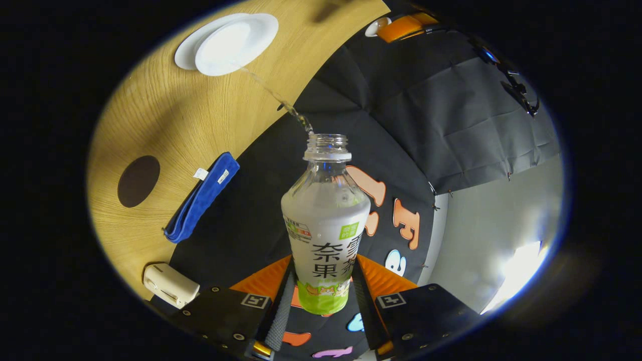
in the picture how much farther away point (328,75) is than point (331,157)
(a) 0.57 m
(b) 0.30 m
(a) 0.57 m
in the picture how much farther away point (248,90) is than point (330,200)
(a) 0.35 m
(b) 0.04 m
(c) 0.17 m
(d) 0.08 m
(c) 0.17 m
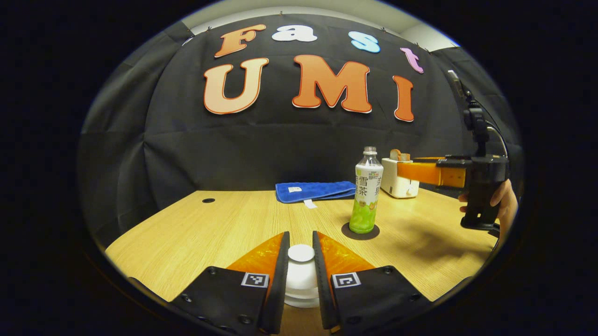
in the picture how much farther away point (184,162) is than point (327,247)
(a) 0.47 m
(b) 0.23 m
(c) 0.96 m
(a) 0.47 m
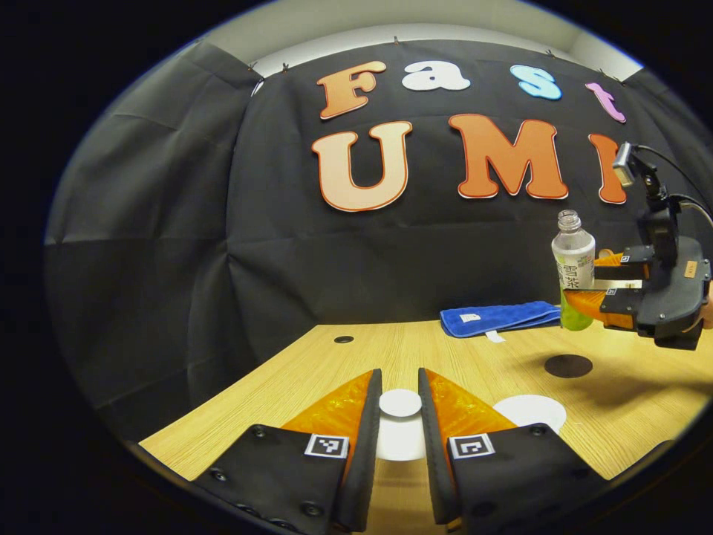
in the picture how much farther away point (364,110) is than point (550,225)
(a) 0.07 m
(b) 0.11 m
(b) 0.11 m
